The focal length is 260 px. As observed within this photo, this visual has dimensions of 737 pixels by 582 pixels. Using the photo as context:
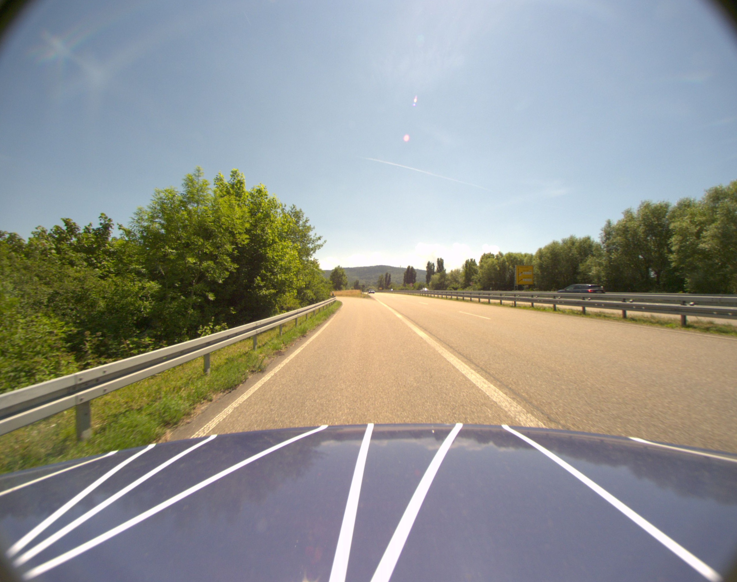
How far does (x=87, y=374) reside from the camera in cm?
523

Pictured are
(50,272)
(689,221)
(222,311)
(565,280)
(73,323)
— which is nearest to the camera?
(73,323)

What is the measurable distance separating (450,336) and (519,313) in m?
8.68

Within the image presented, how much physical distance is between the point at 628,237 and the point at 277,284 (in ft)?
119

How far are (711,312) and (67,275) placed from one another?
60.4 ft

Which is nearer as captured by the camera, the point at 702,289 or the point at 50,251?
the point at 50,251

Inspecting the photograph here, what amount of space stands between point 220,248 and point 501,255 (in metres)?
62.7

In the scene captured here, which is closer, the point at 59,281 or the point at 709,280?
the point at 59,281

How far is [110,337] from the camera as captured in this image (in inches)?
236

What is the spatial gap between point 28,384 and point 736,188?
118 ft

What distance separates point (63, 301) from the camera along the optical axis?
6894 millimetres

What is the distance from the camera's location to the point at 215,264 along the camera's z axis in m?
9.36

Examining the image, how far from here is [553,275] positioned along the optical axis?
134ft

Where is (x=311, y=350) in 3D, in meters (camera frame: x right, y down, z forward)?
(-1.58, 1.65, 7.30)

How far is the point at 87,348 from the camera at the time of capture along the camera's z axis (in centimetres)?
542

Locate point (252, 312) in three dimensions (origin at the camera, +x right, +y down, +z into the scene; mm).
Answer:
(-5472, 1032, 12375)

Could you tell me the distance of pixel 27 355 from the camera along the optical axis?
164 inches

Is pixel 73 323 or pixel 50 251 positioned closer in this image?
pixel 73 323

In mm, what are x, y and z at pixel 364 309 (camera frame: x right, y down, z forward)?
(-315, 1455, 20773)

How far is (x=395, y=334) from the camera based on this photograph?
919 cm

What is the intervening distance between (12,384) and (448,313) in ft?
51.7

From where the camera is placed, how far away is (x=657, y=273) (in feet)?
88.9

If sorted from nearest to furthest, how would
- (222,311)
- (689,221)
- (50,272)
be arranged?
(50,272), (222,311), (689,221)
